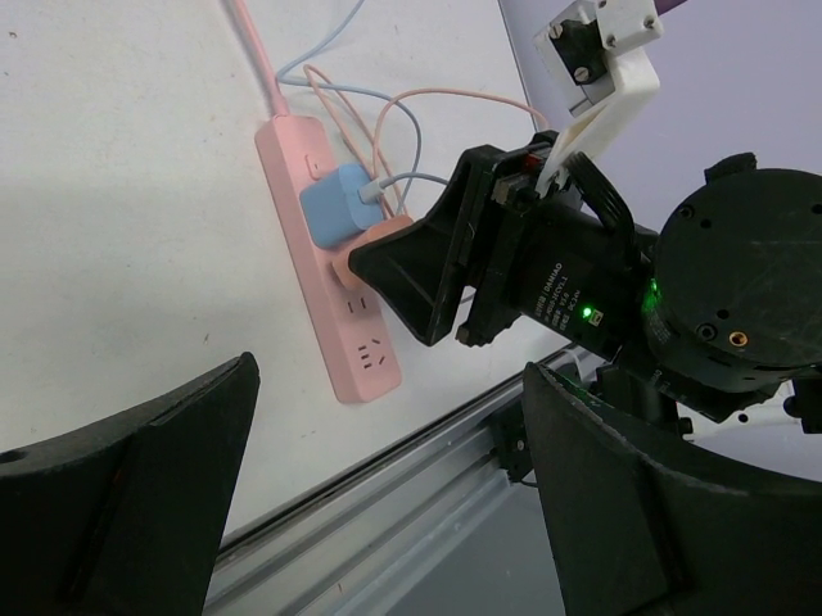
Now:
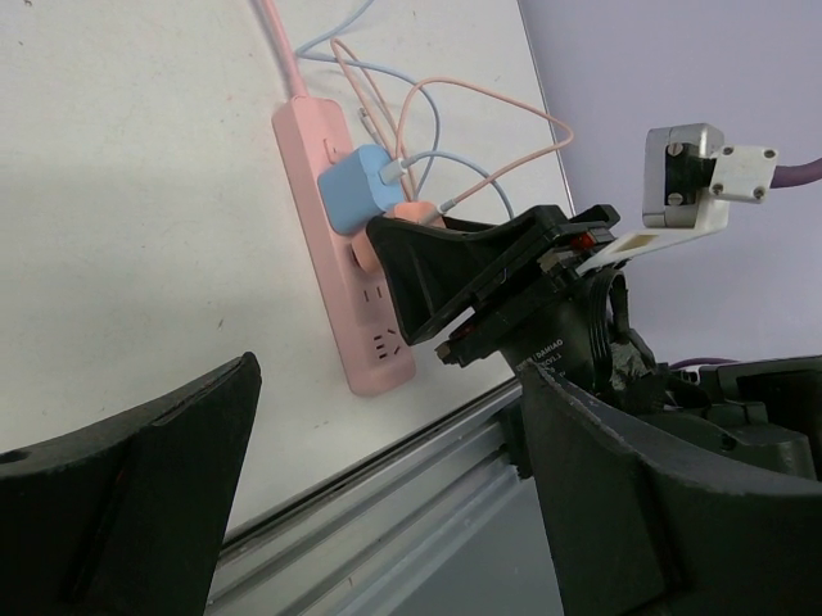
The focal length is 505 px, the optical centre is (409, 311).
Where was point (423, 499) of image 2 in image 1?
[412, 505]
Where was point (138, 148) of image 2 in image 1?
[122, 170]
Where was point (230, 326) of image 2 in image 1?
[216, 340]
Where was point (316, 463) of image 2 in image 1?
[304, 472]
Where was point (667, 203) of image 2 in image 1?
moved
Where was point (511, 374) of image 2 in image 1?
[502, 378]
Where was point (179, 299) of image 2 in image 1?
[165, 316]
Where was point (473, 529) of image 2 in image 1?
[464, 533]
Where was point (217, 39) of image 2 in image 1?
[199, 61]
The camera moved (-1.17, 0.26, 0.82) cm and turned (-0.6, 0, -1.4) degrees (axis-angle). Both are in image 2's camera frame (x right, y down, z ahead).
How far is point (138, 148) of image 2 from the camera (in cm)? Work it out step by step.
In image 1: (122, 170)
Lens distortion: small
With the camera's turn undone = (122, 170) rotated by (0.6, 0, 1.4) degrees = (125, 157)
Shift in x = 125 - 138 = -13 px
Pixels from centre = 125 - 409 = -284 px
Depth = (focal length * move right - pixels from centre * move ahead) / shift = (505 * (-1.17) - (-284) * 0.82) / (-13) = (-590.85 - (-232.88)) / (-13) = -357.97 / (-13) = 27.5 cm
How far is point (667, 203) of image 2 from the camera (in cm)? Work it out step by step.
In image 1: it moved, so can't triangulate
Depth ≈ 19.9 cm
